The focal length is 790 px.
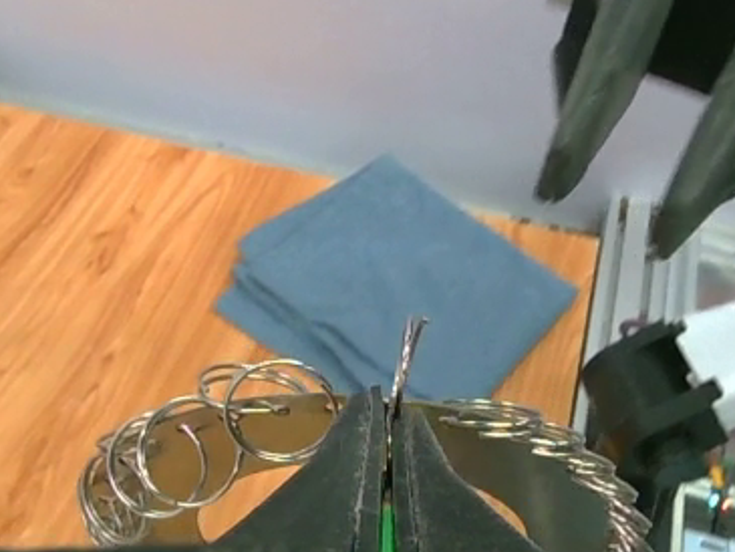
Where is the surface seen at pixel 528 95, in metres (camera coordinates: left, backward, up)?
(-0.149, -0.733, 0.166)

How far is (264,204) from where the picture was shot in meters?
0.764

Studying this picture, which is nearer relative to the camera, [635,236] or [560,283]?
[560,283]

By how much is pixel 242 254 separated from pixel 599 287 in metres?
0.318

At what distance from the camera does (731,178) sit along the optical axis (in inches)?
5.71

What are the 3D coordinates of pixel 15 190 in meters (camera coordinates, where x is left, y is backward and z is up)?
(0.338, -0.767, 0.081)

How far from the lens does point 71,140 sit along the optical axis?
0.819m

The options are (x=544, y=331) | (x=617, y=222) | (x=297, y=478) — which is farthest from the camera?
(x=617, y=222)

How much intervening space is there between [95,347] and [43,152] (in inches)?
10.39

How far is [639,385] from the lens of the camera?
0.467m

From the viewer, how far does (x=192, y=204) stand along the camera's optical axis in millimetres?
761

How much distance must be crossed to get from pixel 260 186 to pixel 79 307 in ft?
0.688

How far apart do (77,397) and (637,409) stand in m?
0.415

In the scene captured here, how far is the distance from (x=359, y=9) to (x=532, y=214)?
272 millimetres

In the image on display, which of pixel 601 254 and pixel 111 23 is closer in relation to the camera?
pixel 601 254

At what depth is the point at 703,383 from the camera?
0.445 m

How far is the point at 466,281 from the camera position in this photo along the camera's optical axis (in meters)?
0.677

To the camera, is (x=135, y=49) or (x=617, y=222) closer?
(x=617, y=222)

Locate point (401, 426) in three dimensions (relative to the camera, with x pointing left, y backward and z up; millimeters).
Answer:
(-6, -124, -24)

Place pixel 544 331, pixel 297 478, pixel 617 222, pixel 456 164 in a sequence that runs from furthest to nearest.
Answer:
pixel 456 164
pixel 617 222
pixel 544 331
pixel 297 478

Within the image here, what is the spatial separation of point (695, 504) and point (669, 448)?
14.0cm

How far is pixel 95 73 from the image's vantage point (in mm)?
865

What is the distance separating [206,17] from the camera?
2.544 feet
